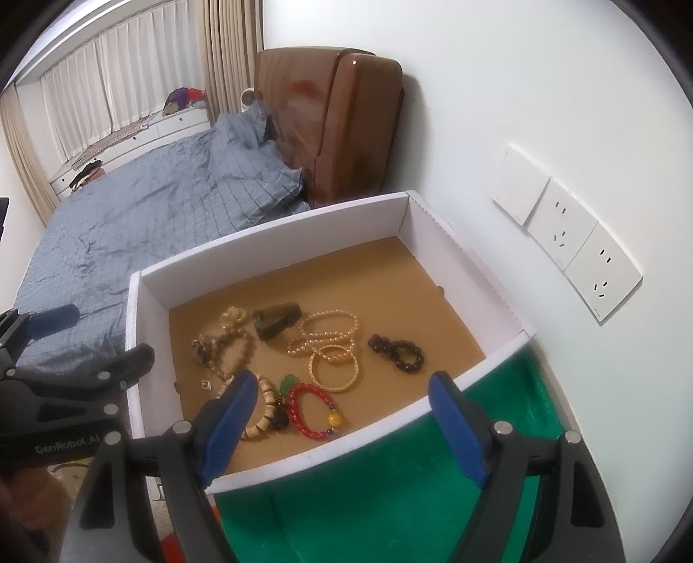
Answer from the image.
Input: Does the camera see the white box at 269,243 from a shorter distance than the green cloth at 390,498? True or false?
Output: false
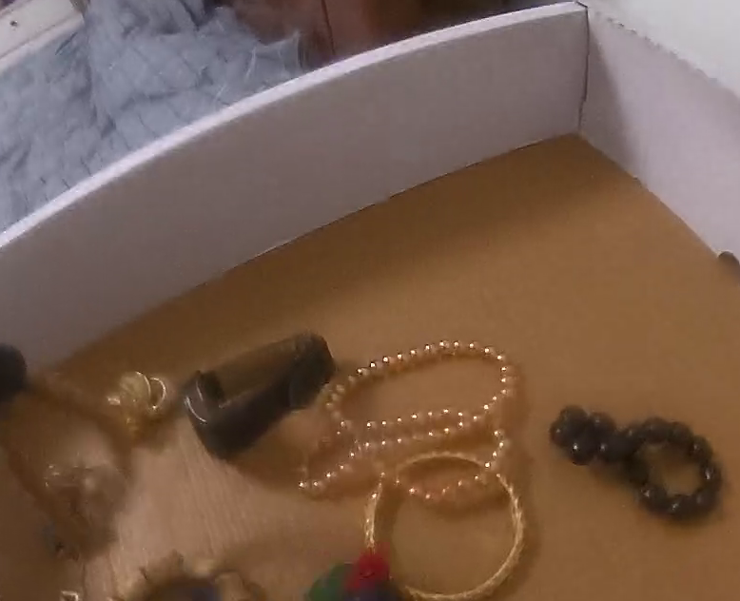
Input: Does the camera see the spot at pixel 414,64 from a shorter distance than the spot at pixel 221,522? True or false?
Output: false
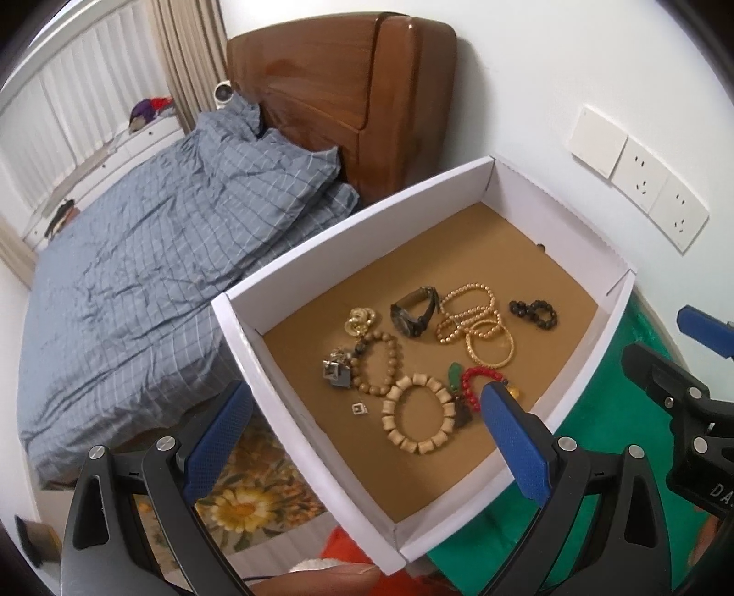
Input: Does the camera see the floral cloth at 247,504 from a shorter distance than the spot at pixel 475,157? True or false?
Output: false
